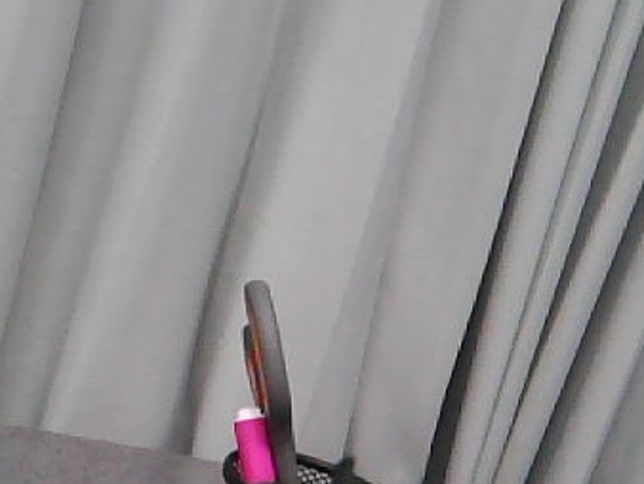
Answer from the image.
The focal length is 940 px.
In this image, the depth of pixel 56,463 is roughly 23.5 in.
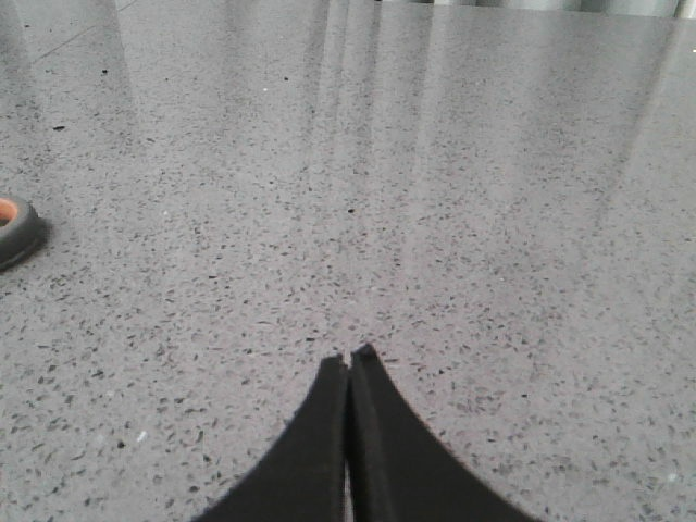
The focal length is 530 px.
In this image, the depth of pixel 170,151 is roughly 11.2 in.
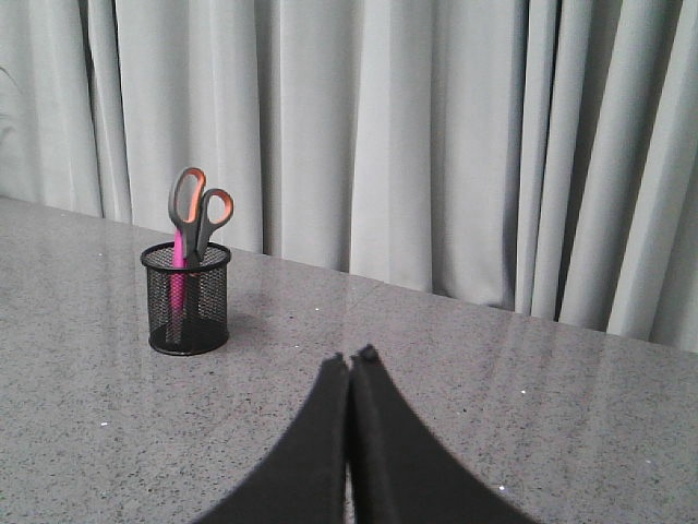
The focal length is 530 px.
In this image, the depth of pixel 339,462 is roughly 3.0 in.
